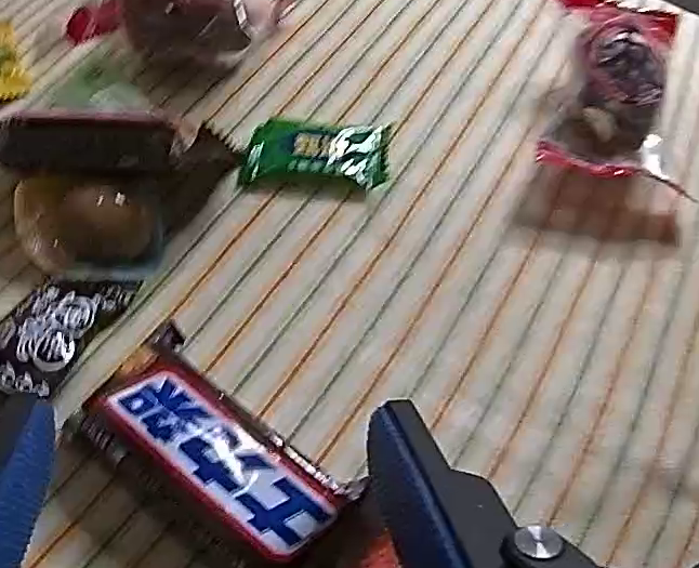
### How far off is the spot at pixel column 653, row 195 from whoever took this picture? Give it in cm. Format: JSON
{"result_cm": 20.2}

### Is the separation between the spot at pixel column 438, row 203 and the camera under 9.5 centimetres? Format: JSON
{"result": false}

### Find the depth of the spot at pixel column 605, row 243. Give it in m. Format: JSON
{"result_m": 0.192}

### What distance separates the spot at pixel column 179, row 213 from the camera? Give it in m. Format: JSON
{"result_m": 0.195}

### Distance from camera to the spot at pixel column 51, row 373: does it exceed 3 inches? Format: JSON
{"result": true}

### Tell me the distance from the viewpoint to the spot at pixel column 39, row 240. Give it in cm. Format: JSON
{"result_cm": 17.5}

